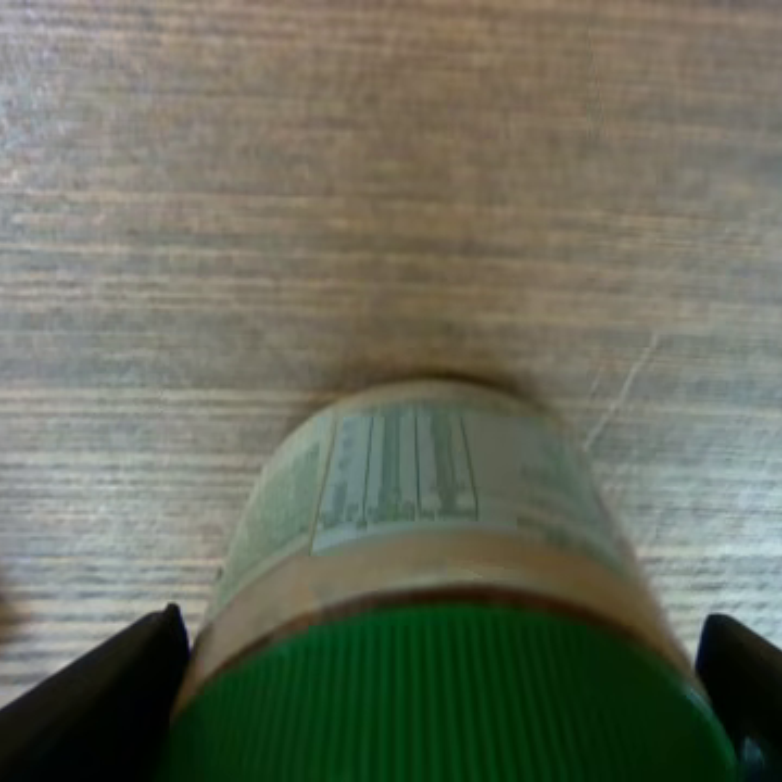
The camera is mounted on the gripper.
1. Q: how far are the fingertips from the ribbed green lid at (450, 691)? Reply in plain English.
About 1.3 inches straight-line.
